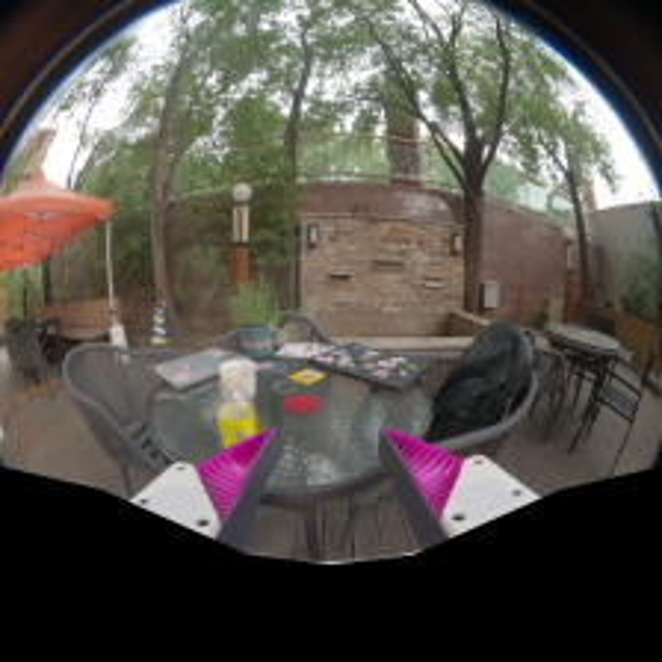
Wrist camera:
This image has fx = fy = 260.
Is point [202, 400] less than 42 centimeters away from where the picture was taken?
=> no
Which is closer to where the photo was taken from, point [320, 394] or point [450, 385]?
=> Point [320, 394], by the look of it.
Along the viewing direction, how far away is point [282, 468] in cm?
=> Its depth is about 38.3 centimeters.
Check: point [350, 427] nearer than 32 centimeters to camera?
=> no
Range to point [376, 474] in cm?
=> It's 37.5 centimeters away.
How far is point [299, 474] from where the picture was taken in cm?
=> Point [299, 474] sits about 37.1 centimeters away.
How far is point [299, 474] from point [450, 385] in cm?
=> That's roughly 61.0 centimeters.
In three-dimensional space, how far apart are point [350, 427] and point [320, 394] in cm?
=> approx 16.5 centimeters
